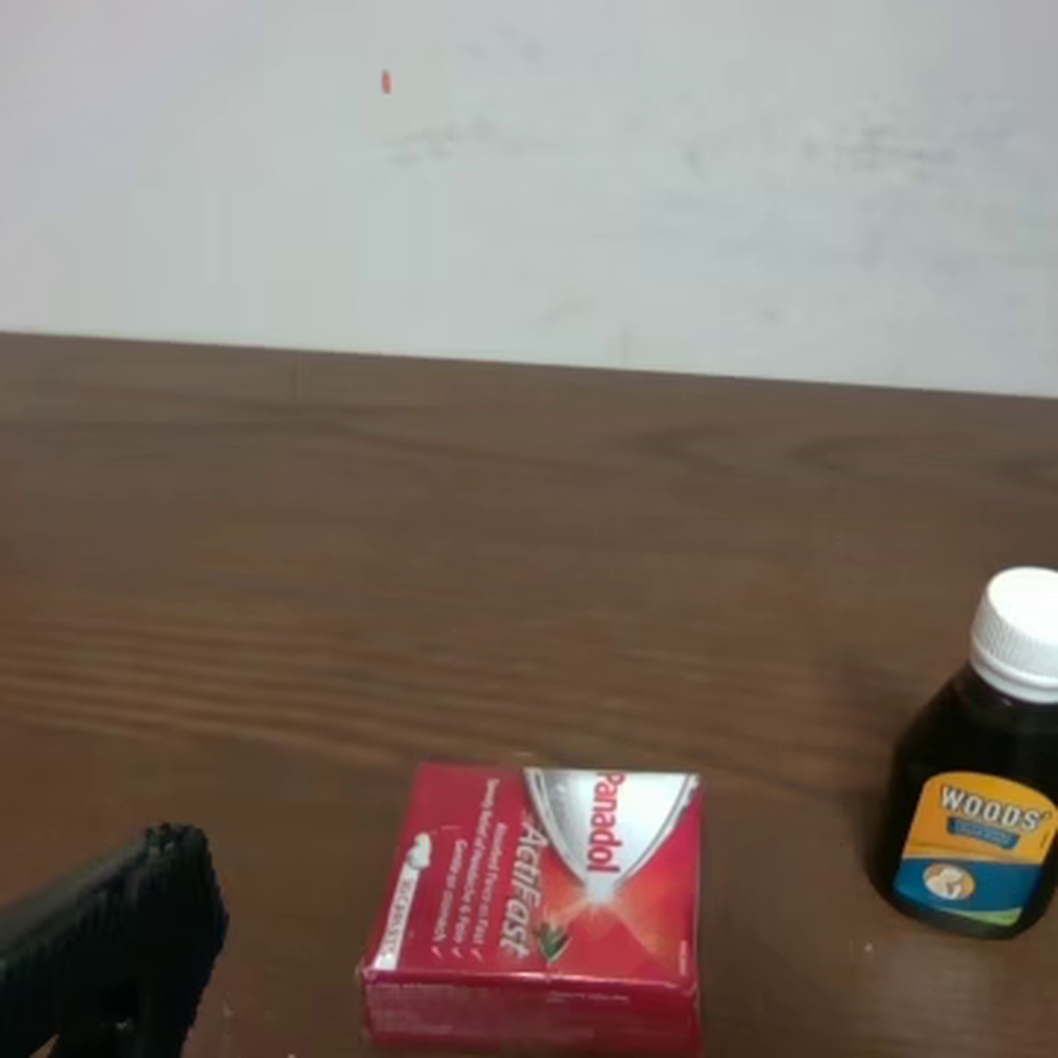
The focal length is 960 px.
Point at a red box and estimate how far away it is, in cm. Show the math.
Pixel: (533, 953)
Edge pixels: (388, 903), (697, 913)
Size in pixels = √((697 - 388)² + (913 - 903)²) = 309 px
True size ≈ 8.0 cm
Depth = focal length × true size / size in pixels = 960 × 8.0 / 309 = 24.9 cm
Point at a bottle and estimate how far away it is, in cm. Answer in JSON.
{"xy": [988, 774], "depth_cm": 24.6}
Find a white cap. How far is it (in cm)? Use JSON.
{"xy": [1041, 621], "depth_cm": 22.9}
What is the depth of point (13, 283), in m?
0.63
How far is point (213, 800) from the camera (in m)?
0.31
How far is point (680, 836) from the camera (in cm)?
26.8
